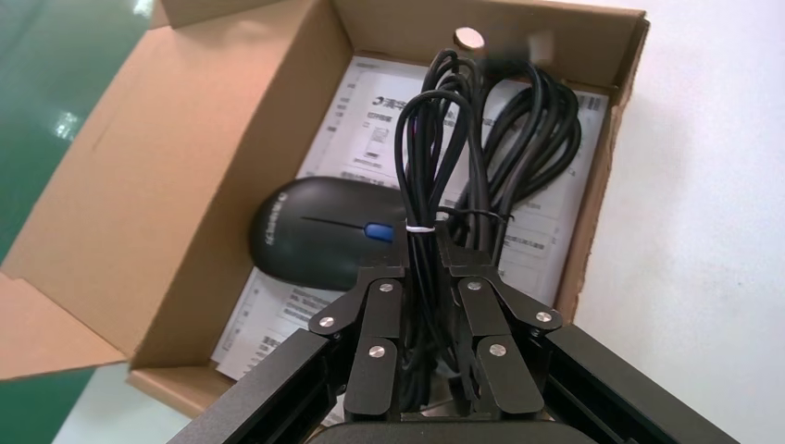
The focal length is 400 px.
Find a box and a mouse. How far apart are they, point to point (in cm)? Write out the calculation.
Box: at (185, 185), depth ≈ 23.8 cm
Mouse: at (325, 232), depth ≈ 22.3 cm
Gap across the image ≈ 9.0 cm
Depth gap = 23.8 - 22.3 = 1.5 cm
Total distance = sqrt(gap across the image^2 + depth gap^2) = sqrt(9.0^2 + 1.5^2) = 9.1 cm
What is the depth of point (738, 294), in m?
0.197
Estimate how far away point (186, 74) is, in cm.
27.8
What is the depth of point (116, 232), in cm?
23.9
